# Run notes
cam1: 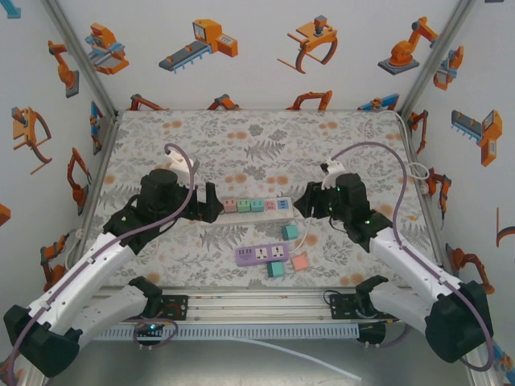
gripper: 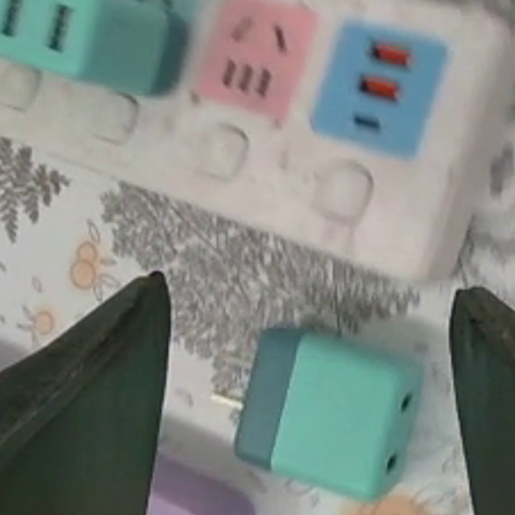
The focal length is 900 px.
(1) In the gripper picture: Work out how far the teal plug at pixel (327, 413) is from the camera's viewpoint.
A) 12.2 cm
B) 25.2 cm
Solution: B
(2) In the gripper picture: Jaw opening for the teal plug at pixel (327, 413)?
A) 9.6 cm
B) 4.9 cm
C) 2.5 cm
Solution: B
